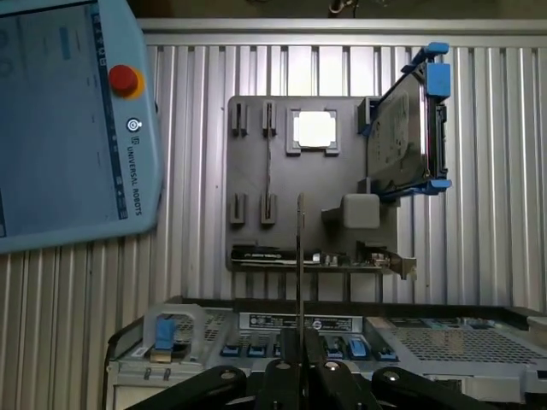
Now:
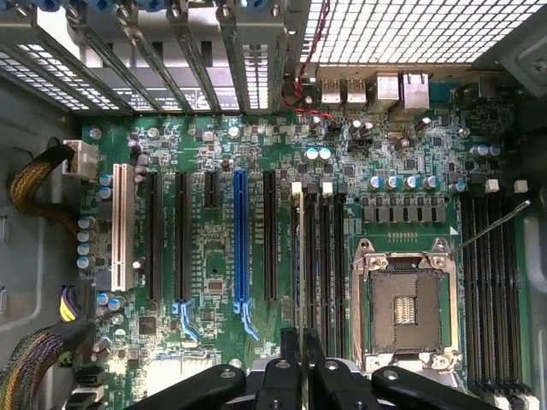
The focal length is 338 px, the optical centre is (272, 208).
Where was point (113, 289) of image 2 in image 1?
out of view
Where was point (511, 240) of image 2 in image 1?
out of view
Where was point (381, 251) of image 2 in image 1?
out of view
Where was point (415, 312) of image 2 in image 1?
out of view
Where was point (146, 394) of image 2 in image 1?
out of view
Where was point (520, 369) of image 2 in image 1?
out of view
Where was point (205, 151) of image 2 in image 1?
hidden
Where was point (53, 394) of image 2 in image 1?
out of view
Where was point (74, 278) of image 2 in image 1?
out of view
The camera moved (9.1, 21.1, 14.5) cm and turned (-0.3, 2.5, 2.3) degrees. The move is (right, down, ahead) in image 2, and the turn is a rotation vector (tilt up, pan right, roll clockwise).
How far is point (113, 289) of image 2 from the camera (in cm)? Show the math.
In image 1: out of view, so can't triangulate
Depth by eye ≈ 22.1 cm
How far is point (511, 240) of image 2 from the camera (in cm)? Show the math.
In image 1: out of view, so can't triangulate
Depth by eye ≈ 24.2 cm
